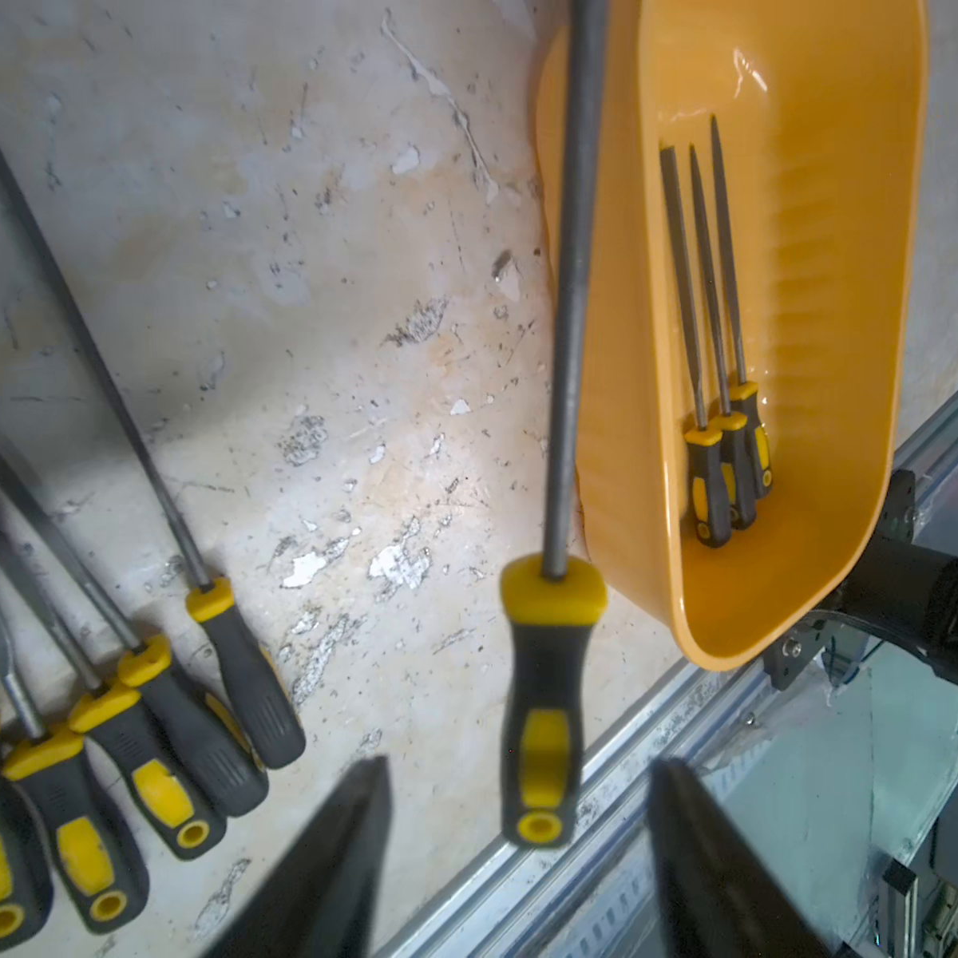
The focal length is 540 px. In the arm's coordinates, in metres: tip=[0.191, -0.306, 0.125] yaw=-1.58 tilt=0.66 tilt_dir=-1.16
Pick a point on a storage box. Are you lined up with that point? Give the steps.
Storage box: at (823, 332)
Spot straight below the gripper: (514, 765)
Gap right in the image ≈ 0.233 m
Gap up in the image ≈ 0.080 m
Image right, in the arm's axes = (cos(yaw), sin(yaw)) = (cos(-1.58), sin(-1.58)) = (-0.009, -1.000)
Image up, in the arm's axes = (-sin(yaw), cos(yaw)) = (1.000, -0.009)
Move = gap right × image right + gap up × image up = 0.233 × (-0.009, -1.000) + 0.080 × (1.000, -0.009) = (0.078, -0.234) m
Target = tip + move = (0.191, -0.306) + (0.078, -0.234) = (0.269, -0.540) m
Distance to move = √(0.078² + (-0.234)²) = 0.247 m
Lined up (within 0.02 m)? 0.247 ≥ 0.02, so no
